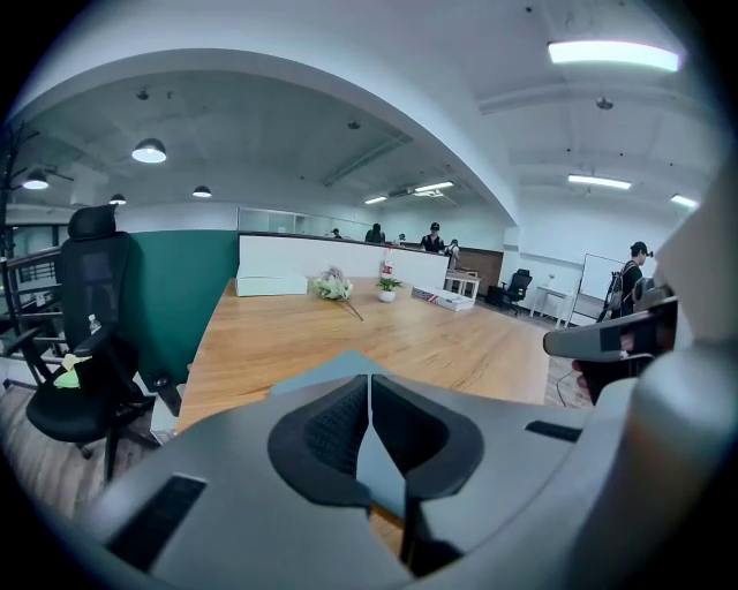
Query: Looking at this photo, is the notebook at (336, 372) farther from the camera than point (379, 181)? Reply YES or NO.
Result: NO.
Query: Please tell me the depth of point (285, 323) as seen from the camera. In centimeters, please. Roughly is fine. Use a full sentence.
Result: The distance between the lens and point (285, 323) is 38 centimeters.
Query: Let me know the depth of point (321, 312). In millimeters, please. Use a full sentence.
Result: The depth of point (321, 312) is 468 millimeters.
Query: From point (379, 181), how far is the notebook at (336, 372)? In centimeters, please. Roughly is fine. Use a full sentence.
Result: The estimated distance from the notebook at (336, 372) to point (379, 181) is 596 centimeters.
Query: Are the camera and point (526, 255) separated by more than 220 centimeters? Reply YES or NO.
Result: YES.
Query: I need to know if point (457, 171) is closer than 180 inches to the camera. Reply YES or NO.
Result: YES.
